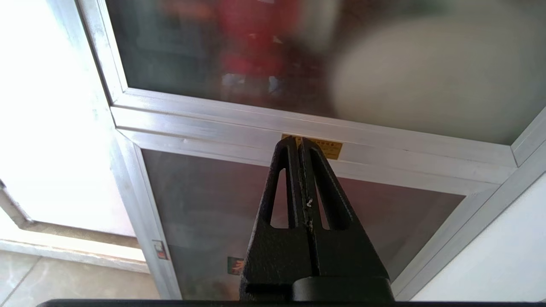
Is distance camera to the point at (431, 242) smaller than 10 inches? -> no
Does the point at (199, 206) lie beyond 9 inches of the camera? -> yes
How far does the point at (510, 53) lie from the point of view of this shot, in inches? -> 12 inches from the camera.
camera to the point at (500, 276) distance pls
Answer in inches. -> It's roughly 17 inches from the lens.
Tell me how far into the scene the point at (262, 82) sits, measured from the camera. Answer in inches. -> Estimated at 15 inches.
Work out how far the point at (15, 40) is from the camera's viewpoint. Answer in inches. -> It's 24 inches away.
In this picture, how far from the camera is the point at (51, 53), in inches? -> Somewhere near 24 inches.
